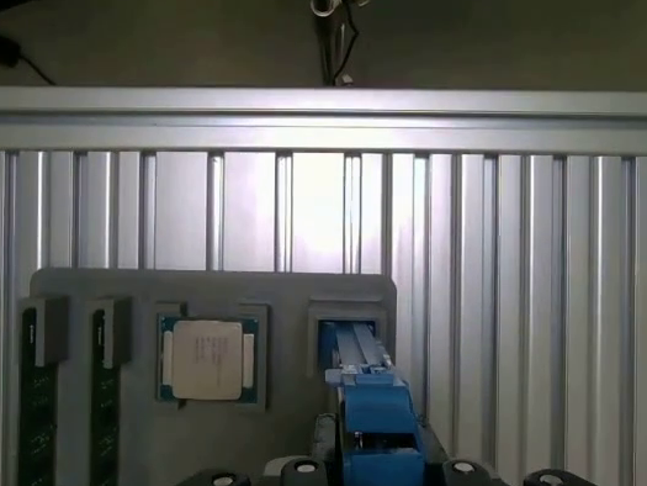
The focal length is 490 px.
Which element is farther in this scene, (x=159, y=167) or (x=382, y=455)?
(x=159, y=167)

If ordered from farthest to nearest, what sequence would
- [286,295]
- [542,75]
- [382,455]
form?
[542,75]
[286,295]
[382,455]

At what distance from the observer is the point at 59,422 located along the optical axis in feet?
0.887

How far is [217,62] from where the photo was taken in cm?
112.4

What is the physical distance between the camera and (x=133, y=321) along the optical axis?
269 millimetres

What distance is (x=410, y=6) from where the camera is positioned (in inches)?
43.17

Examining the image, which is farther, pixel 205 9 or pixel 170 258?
pixel 205 9

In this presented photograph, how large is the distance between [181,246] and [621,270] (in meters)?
0.254

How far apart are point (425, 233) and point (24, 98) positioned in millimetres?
244

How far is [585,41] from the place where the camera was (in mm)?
1094

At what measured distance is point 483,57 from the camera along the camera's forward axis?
1.090 metres

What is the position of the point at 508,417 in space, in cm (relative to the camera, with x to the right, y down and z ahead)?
(10.6, 10.0, 27.5)

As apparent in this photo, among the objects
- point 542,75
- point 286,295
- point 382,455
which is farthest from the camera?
point 542,75

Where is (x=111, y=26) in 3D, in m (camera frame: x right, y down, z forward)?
(-0.495, -0.506, 1.132)

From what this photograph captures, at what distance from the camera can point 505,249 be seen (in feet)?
0.908

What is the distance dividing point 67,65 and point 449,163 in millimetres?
1147

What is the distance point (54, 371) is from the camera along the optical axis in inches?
10.57

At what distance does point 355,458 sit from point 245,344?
0.162 m

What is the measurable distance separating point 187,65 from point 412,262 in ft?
3.331

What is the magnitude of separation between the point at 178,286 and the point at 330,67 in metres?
0.405

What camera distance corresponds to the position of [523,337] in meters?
0.276

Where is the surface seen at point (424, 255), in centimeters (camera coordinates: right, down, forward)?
(5.8, 0.7, 27.7)

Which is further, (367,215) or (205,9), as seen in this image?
(205,9)
